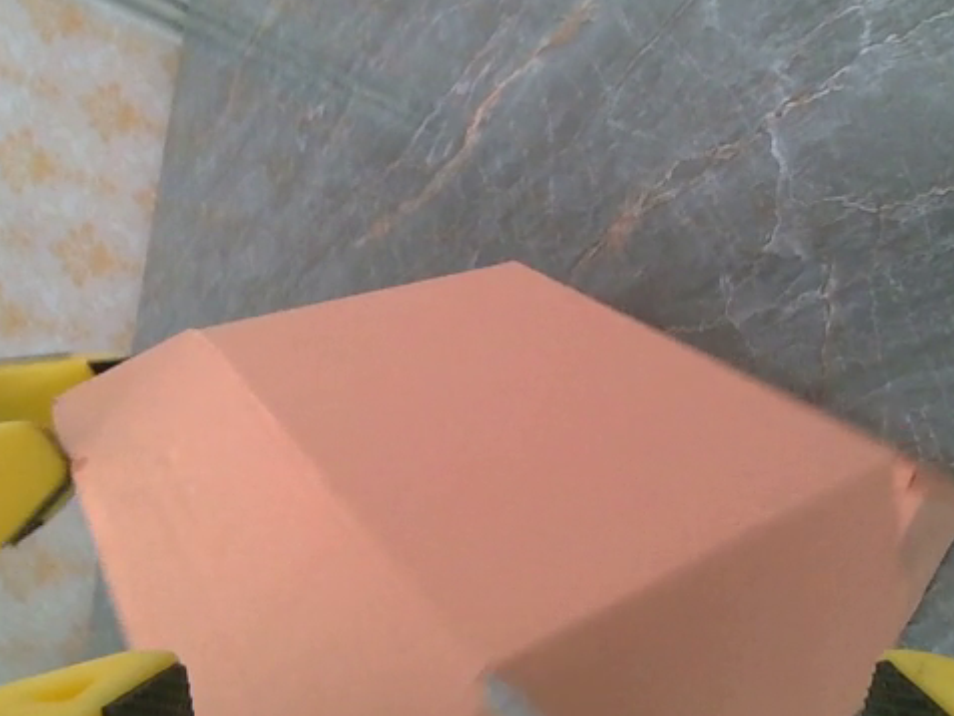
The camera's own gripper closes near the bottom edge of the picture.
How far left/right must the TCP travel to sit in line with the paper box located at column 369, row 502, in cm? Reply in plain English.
From here, 3 cm left.
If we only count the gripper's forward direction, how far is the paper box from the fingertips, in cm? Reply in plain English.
6 cm forward.
